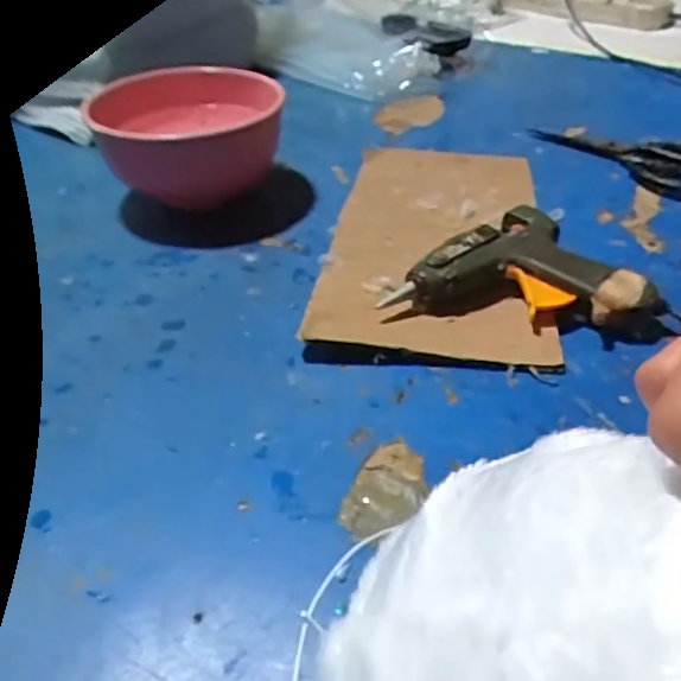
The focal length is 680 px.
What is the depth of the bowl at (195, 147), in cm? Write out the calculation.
Opposite edges: (81, 110), (283, 110)
Real size ~ 16.2 cm
Apparent size = 283 - 81 = 202 px
Distance from the camera = focal length * real size / apparent size = 680 * 16.2 / 202 = 54.5 cm
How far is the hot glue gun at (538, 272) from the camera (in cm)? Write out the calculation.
Opposite edges: (395, 291), (665, 313)
Real size ~ 16.9 cm
Apparent size = sqrt((665 - 395)**2 + (313 - 291)**2) = 271 px
Distance from the camera = focal length * real size / apparent size = 680 * 16.9 / 271 = 42.4 cm
